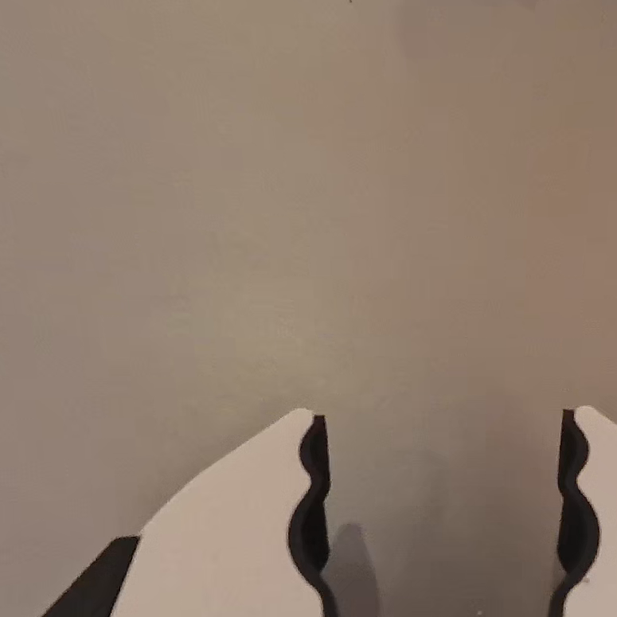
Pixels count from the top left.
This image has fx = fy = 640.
Is pixel (149, 153) at a shallower depth than pixel (434, 582)?
no
Kindly provide the distance between pixel (521, 287) and pixel (452, 524). Roughly is fine.
79 mm
Estimate how far from the lens pixel (521, 287) is. Roughly is fine.
199 mm
How far is pixel (92, 92) from me, looking through this camera? Roughly is fine.
247 mm
Checking: how far is pixel (80, 553) from my camera right now? Roughly is fine.
173 mm
In terms of distance from the camera, does pixel (114, 345) exceed pixel (452, 524)?
yes
